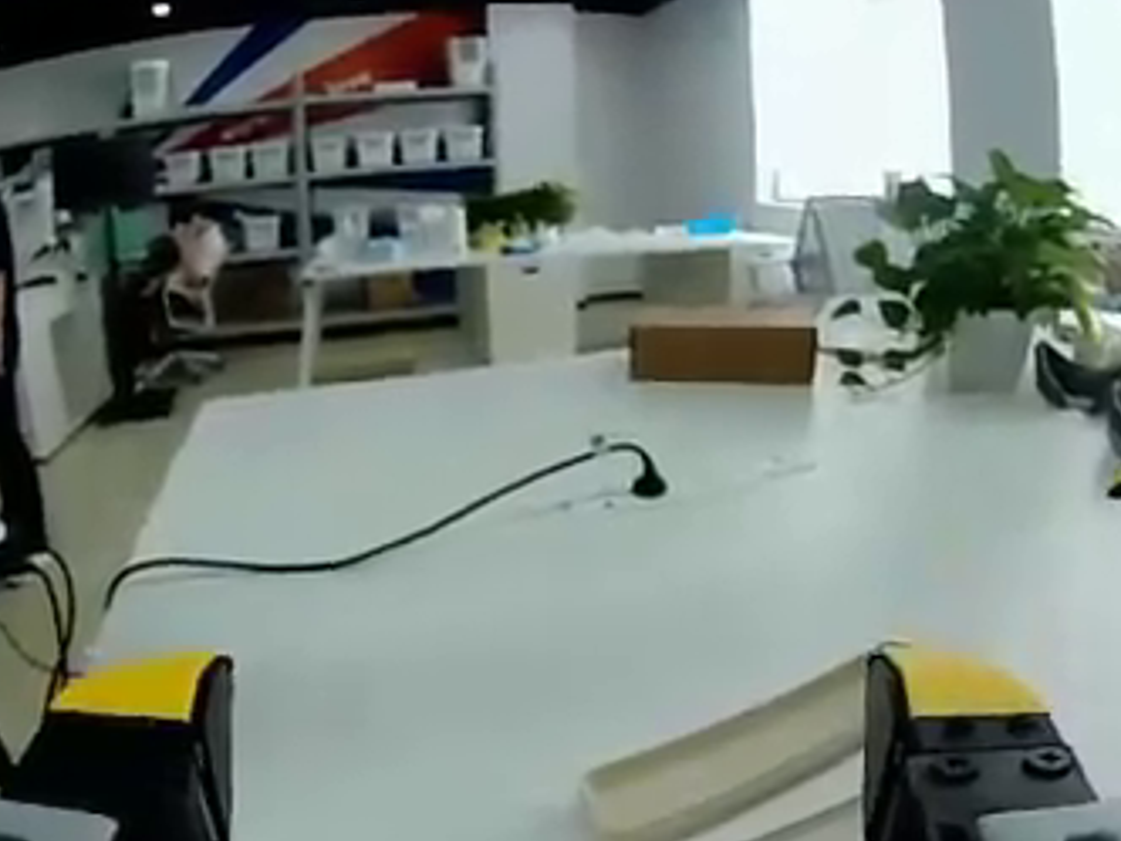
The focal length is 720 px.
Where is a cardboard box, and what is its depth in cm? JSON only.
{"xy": [717, 342], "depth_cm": 112.0}
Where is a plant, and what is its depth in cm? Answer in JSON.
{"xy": [1001, 244], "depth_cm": 97.1}
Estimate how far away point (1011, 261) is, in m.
0.965
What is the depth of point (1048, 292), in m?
0.962
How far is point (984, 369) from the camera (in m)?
1.026
